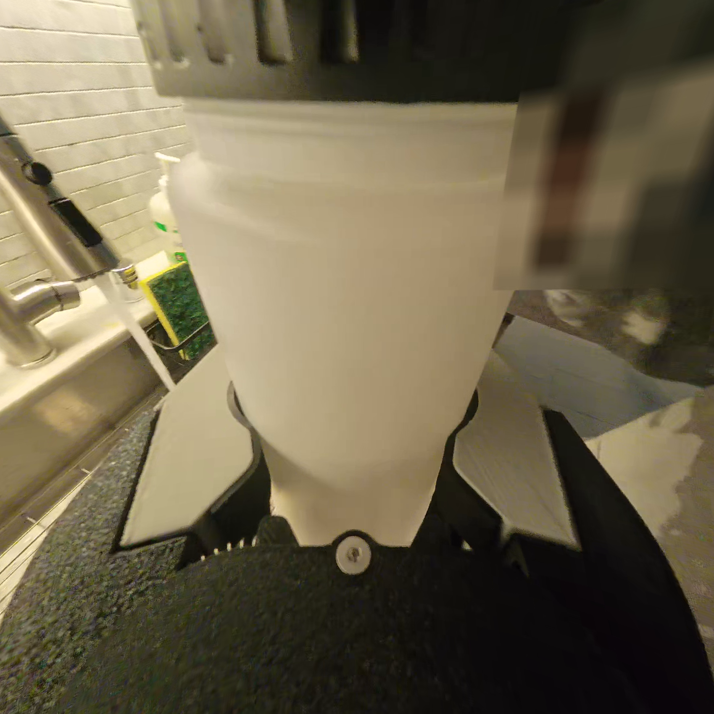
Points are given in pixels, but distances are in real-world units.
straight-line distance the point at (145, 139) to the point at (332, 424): 69 centimeters
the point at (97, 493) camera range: 7 centimeters
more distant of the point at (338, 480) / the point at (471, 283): The point at (338, 480)
